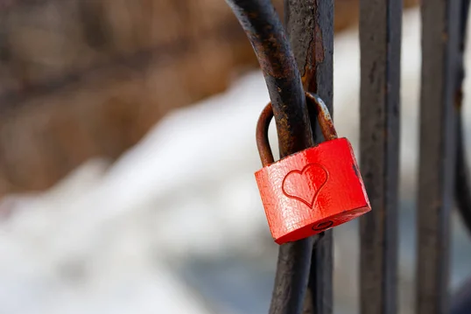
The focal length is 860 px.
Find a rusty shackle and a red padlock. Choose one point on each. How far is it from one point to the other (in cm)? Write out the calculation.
Rusty shackle: at (269, 115), depth ~ 34.8 cm
Red padlock: at (310, 182), depth ~ 33.2 cm
Difference in the image plane ~ 3.1 cm
Depth difference = 34.8 - 33.2 = 1.6 cm
Distance = sqrt(difference in the image plane**2 + depth difference**2) = sqrt(3.1**2 + 1.6**2) = 3.5 cm
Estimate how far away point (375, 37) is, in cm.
43.0
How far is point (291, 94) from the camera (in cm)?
32.5
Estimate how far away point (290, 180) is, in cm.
33.4
